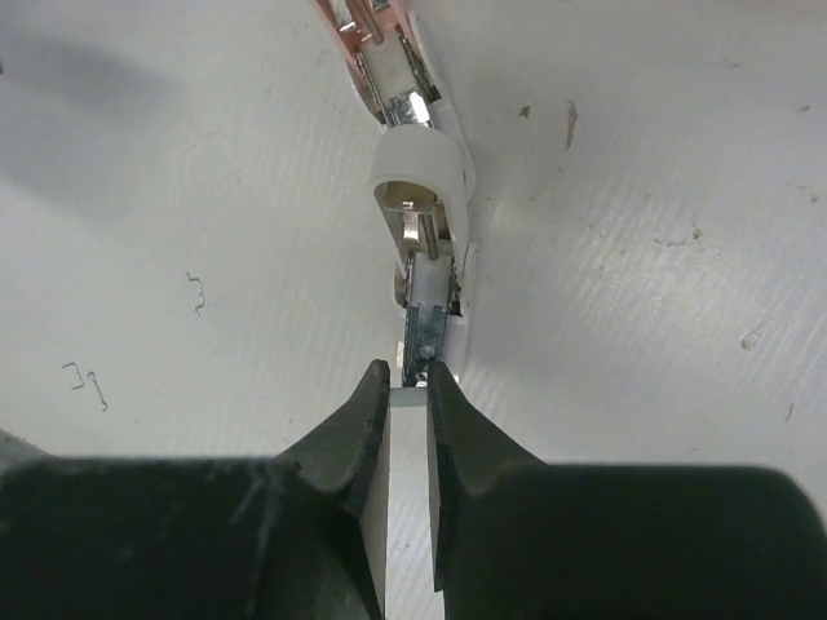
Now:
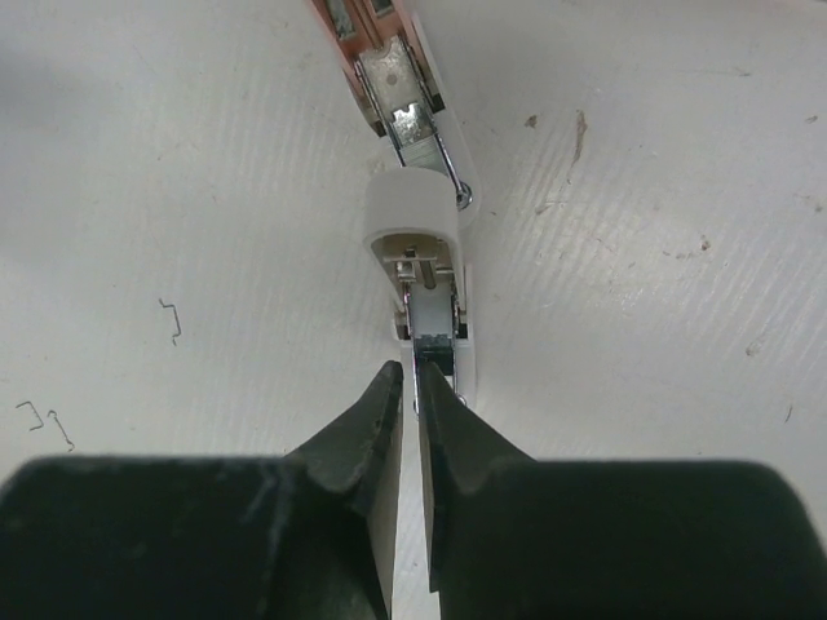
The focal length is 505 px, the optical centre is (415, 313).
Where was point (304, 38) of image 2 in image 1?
[321, 37]
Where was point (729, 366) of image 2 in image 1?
[724, 358]
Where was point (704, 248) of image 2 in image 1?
[696, 237]
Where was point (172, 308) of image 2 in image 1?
[197, 281]
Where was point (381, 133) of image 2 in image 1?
[383, 121]
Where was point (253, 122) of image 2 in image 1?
[275, 113]
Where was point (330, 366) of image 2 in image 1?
[333, 341]
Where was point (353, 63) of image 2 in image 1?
[355, 55]
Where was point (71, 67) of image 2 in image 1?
[127, 67]
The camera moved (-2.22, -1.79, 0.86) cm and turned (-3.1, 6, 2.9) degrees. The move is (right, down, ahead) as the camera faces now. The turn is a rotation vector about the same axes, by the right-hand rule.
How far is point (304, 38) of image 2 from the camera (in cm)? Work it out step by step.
Match in image 1: (321, 37)
Lens distortion: small
Without the rotation = (321, 37) rotated by (3.1, -6, -2.9) degrees = (245, -1)
Shift in x = 245 − 304 = -59 px
Pixels from centre = 245 − 415 = -170 px
Depth = (focal length × move right − pixels from centre × move ahead) ÷ shift = (505 × (-2.22) − (-170) × 0.86) ÷ (-59) = (-1121.1 − (-146.2)) ÷ (-59) = -974.9 ÷ (-59) = 16.5 cm
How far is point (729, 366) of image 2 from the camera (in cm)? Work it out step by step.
Match in image 1: (724, 358)
Lens distortion: small
Without the rotation = (724, 358) rotated by (3.1, -6, -2.9) degrees = (656, 315)
Shift in x = 656 − 729 = -73 px
Pixels from centre = 656 − 415 = 241 px
Depth = (focal length × move right − pixels from centre × move ahead) ÷ shift = (505 × (-2.22) − 241 × 0.86) ÷ (-73) = (-1121.1 − 207.26) ÷ (-73) = -1328.36 ÷ (-73) = 18.2 cm
